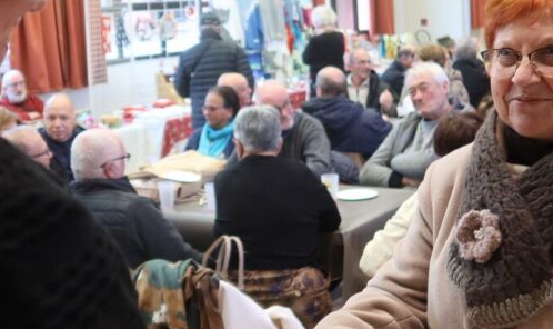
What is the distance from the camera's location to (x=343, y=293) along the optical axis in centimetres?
419

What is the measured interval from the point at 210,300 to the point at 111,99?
17.2ft

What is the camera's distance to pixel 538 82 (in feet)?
5.41

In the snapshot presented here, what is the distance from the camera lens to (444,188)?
68.9 inches

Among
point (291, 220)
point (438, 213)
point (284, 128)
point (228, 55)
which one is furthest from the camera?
point (228, 55)

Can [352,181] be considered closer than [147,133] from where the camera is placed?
Yes

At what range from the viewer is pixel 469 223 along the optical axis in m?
1.60

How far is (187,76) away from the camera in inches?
292

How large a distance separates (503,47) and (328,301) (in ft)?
8.28

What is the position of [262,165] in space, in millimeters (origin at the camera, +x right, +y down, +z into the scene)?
(-60, 3, 3984)

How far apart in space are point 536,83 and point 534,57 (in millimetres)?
57

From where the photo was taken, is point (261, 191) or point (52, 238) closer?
point (52, 238)

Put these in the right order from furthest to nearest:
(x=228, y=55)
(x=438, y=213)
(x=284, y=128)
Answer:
1. (x=228, y=55)
2. (x=284, y=128)
3. (x=438, y=213)

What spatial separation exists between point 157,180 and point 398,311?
10.8ft

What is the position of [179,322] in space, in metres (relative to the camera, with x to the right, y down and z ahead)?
(-0.33, 0.54, 3.13)

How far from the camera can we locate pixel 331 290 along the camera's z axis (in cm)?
444

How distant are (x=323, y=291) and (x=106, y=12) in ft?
14.4

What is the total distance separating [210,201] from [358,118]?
1685 millimetres

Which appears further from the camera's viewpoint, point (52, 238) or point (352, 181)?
point (352, 181)

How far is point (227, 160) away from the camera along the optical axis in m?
5.36

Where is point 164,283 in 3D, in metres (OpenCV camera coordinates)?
(-0.38, 0.41, 3.14)

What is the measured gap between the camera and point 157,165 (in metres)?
5.09

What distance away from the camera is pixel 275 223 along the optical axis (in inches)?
154
